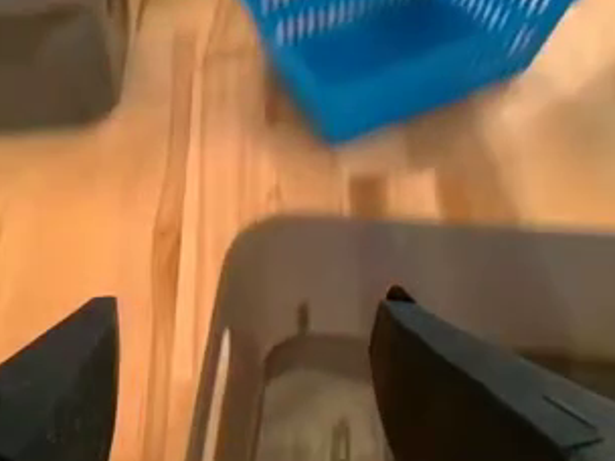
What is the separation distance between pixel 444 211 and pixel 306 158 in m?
0.077

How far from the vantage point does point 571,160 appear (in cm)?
36.2

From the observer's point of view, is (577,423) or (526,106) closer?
(577,423)

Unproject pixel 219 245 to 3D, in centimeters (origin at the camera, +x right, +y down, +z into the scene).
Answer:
(-4.6, 0.8, 33.4)

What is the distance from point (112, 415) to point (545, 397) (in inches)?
2.26

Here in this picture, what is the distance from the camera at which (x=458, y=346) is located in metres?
0.090

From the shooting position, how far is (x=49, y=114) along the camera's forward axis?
37.5cm

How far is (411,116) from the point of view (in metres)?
0.383

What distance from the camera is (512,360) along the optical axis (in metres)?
0.087

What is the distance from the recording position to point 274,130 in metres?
0.380

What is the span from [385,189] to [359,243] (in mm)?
95

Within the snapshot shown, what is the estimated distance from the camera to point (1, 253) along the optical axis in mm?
328

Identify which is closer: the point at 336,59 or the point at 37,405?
the point at 37,405

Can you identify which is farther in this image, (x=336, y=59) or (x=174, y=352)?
(x=336, y=59)

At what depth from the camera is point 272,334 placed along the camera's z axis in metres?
0.300

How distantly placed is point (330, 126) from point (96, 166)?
0.135m

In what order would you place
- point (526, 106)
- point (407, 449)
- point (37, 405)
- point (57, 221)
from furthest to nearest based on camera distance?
1. point (526, 106)
2. point (57, 221)
3. point (407, 449)
4. point (37, 405)

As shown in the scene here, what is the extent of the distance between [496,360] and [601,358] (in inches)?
9.40

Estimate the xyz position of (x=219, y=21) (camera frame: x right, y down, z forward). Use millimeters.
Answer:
(-60, -143, 439)

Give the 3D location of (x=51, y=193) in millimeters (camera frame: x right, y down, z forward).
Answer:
(-145, -21, 354)

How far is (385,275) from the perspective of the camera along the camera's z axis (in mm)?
283

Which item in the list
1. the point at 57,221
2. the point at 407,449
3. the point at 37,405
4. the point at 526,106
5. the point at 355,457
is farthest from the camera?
the point at 526,106

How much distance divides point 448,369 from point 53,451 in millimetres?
48
